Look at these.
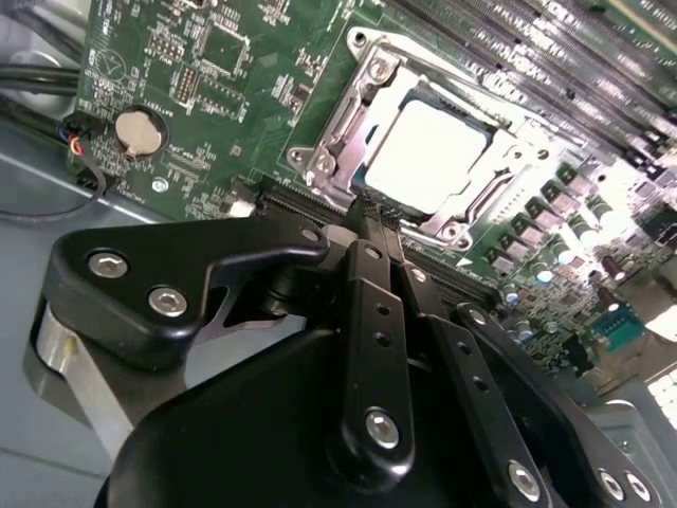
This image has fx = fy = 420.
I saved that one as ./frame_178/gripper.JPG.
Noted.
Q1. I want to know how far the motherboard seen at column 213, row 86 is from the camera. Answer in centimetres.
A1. 17.5 cm

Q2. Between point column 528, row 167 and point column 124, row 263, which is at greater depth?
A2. point column 528, row 167

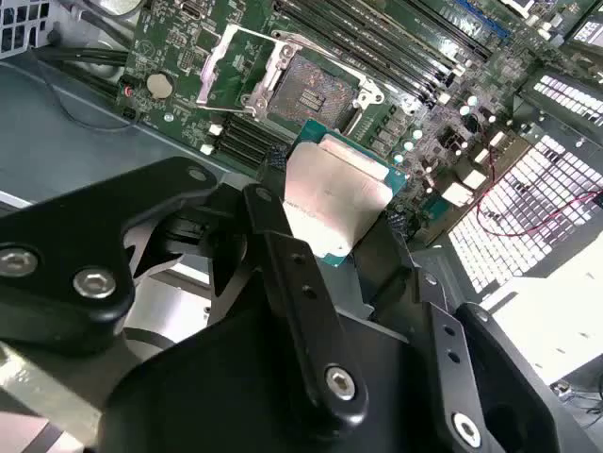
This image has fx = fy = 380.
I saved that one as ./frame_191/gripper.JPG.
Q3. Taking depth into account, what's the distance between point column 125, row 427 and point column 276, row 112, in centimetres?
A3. 28.9 cm

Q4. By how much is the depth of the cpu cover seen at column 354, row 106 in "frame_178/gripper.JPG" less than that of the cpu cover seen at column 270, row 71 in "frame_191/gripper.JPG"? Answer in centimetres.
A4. 11.9 cm

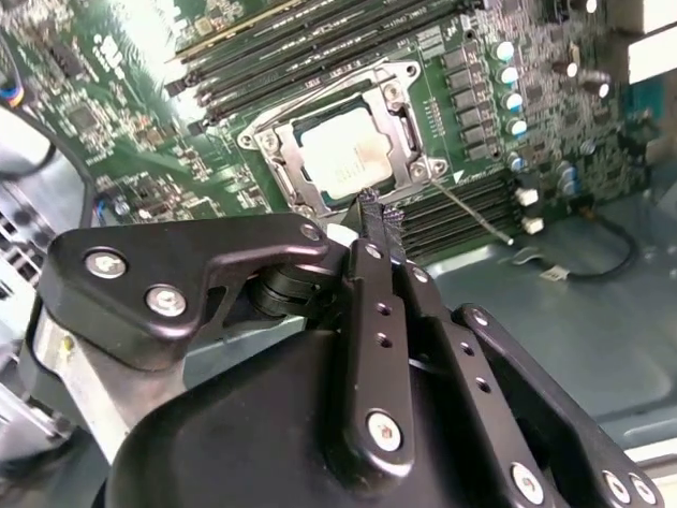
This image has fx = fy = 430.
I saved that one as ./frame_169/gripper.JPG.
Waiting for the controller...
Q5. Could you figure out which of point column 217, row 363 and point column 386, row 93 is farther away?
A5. point column 217, row 363

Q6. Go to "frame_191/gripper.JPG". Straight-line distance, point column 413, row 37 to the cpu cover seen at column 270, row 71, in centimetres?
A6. 11.0 cm

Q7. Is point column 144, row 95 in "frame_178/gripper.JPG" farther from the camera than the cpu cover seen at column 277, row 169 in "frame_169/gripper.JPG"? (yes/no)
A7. no

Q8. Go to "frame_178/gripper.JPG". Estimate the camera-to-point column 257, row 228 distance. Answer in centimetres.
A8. 10.4 cm

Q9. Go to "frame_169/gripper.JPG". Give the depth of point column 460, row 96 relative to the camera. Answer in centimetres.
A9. 21.7 cm

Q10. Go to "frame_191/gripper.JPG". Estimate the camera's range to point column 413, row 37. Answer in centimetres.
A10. 27.8 cm

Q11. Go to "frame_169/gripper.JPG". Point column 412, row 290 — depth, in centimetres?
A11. 11.4 cm

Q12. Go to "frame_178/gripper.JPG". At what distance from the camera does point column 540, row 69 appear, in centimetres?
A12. 16.2 cm

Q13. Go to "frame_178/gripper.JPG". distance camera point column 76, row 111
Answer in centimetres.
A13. 18.2 cm

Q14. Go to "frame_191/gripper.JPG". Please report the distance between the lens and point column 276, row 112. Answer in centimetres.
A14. 31.3 cm

